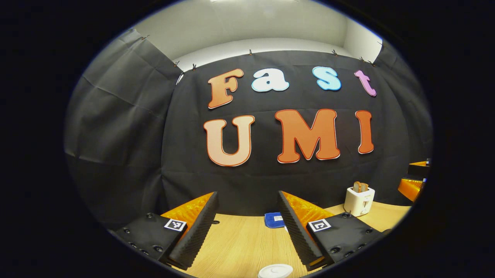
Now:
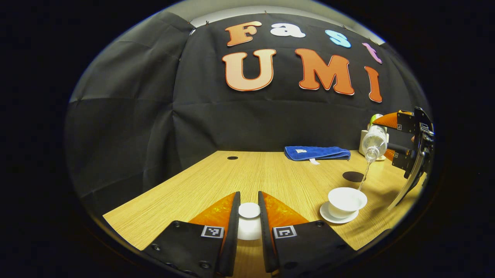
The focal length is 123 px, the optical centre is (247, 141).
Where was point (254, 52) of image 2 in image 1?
[233, 120]
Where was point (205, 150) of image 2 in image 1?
hidden
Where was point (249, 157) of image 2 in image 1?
[230, 222]
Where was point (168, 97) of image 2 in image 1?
[156, 163]
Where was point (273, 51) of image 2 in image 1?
[252, 118]
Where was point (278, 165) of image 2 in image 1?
[252, 232]
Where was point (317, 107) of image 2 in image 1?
[297, 178]
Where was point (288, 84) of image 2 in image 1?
[267, 159]
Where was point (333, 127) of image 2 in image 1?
[315, 193]
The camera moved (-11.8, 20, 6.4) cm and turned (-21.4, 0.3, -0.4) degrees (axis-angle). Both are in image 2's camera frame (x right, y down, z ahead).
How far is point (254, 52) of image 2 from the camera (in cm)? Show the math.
Same point in image 1: (233, 120)
Lens distortion: too large to triangulate
Estimated depth ≈ 53.4 cm
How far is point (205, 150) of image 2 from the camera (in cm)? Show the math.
Same point in image 1: hidden, so can't triangulate
Estimated depth ≈ 73.9 cm
